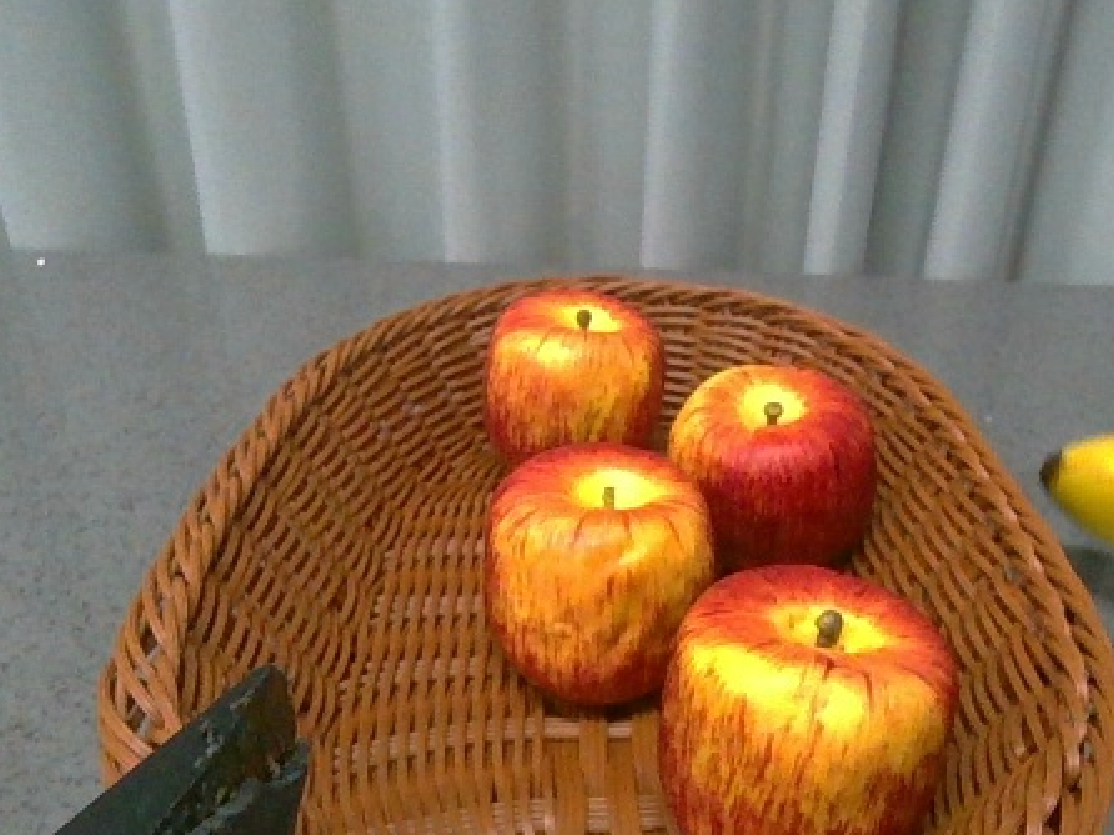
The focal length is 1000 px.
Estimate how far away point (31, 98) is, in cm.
62.5
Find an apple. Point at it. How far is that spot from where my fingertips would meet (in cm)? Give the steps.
Where the fingertips would meet: at (705, 648), depth ≈ 10.2 cm
Apple: at (813, 683), depth ≈ 20.3 cm
Forward = object depth − fingertip depth = 20.3 − 10.2 = 10.1 cm
Right of the fingertips ≈ 3.2 cm
Down from the fingertips ≈ 2.6 cm
Straight-line distance = √(forward² + right² + down²) = √(10.1² + 3.2² + 2.6²) = 10.9 cm
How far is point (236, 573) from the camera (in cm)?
27.2
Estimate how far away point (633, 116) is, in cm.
64.1
